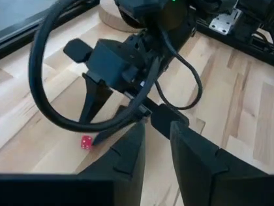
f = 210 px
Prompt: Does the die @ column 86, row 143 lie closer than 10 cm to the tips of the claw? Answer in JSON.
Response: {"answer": false}

